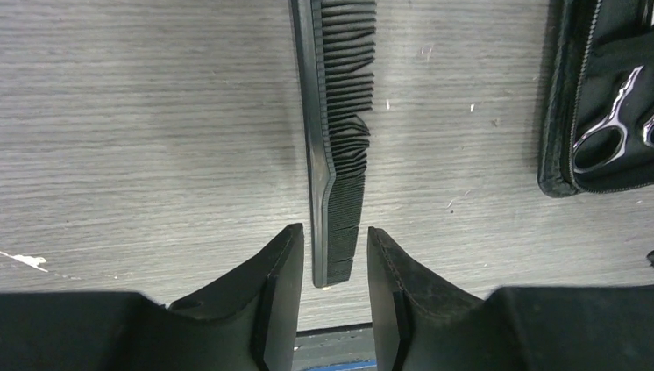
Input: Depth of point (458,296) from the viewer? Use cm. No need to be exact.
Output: 8
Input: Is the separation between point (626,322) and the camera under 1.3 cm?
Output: No.
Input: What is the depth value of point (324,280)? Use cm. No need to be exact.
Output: 21
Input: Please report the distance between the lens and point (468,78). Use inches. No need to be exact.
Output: 5
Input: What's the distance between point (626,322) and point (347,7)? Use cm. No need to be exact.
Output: 11
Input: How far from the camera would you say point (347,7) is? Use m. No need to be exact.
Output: 0.11
